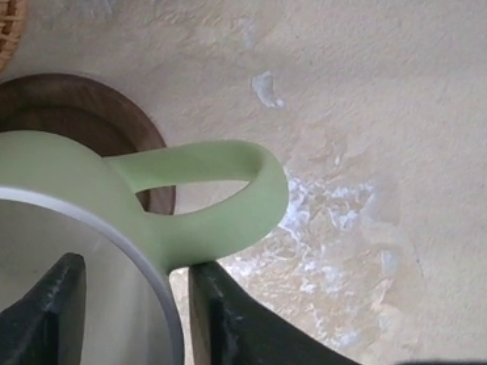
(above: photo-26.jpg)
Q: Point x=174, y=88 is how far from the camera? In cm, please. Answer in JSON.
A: {"value_cm": 21.0}
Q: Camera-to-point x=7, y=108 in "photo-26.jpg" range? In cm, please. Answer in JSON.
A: {"value_cm": 19.3}
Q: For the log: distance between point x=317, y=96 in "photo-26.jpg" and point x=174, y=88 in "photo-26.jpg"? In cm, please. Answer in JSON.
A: {"value_cm": 5.4}
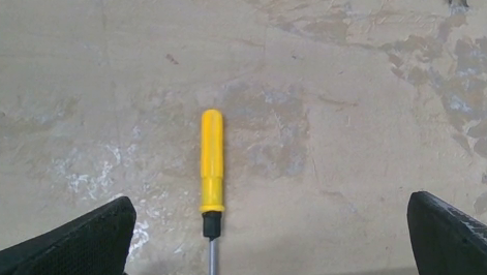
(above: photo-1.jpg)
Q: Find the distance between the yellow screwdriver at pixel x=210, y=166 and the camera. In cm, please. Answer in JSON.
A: {"value_cm": 34.5}
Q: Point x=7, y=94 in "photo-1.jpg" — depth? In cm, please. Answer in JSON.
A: {"value_cm": 37.3}
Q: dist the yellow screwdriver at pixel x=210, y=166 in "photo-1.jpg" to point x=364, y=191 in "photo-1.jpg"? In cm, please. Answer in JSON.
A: {"value_cm": 12.5}
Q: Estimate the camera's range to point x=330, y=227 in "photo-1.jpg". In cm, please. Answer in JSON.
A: {"value_cm": 34.7}
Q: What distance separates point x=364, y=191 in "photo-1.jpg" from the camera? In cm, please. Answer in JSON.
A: {"value_cm": 35.5}
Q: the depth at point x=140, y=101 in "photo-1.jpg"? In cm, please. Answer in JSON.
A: {"value_cm": 37.3}
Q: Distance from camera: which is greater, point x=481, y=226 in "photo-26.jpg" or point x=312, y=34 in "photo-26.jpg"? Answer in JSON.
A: {"value": "point x=481, y=226 in \"photo-26.jpg\""}
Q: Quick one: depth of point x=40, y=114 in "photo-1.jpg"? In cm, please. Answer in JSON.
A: {"value_cm": 36.9}
